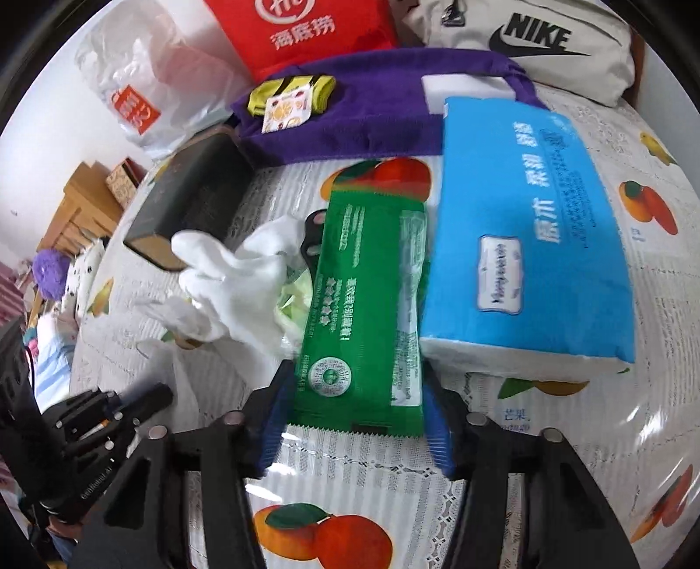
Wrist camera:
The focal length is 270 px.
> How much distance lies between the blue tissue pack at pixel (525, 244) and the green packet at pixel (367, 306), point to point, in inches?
Around 2.7 in.
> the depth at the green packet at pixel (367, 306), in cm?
Around 11.6 cm.
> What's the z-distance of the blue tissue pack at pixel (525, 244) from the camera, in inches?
Around 3.1 in.
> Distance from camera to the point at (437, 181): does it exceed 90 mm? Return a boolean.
True
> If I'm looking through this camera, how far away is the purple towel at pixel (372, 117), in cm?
Around 16.5 cm.
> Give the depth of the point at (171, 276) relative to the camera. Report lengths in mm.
Around 213 mm.
